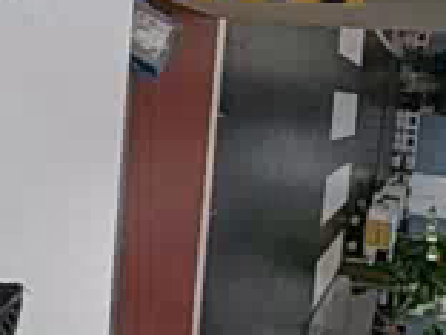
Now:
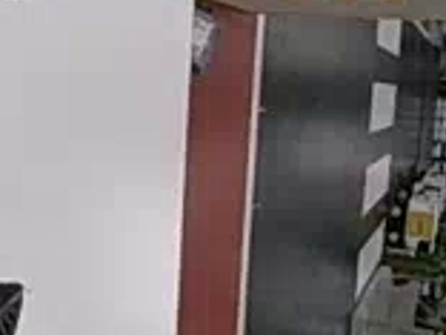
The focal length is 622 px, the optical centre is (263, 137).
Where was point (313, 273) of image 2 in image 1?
[270, 281]
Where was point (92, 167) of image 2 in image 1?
[11, 160]
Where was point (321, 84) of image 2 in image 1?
[282, 91]
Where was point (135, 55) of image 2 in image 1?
[64, 45]
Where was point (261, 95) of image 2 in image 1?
[221, 101]
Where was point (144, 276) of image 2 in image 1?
[70, 278]
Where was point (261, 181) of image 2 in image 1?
[219, 187]
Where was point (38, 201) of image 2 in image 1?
out of view
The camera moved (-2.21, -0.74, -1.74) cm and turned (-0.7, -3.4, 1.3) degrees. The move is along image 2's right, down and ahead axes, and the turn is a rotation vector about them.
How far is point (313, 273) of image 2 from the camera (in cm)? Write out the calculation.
Same point in image 1: (270, 281)
Lens distortion: small
Without the rotation = (270, 281) rotated by (0.7, 3.4, -1.3) degrees = (310, 273)
Parallax in x = 310 - 313 = -3 px, too small to triangulate
Depth: about 463.4 cm
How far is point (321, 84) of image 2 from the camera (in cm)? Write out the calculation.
Same point in image 1: (282, 91)
Lens distortion: small
Without the rotation = (282, 91) rotated by (0.7, 3.4, -1.3) degrees = (318, 82)
Parallax in x = 318 - 321 = -3 px, too small to triangulate
Depth: about 440.4 cm
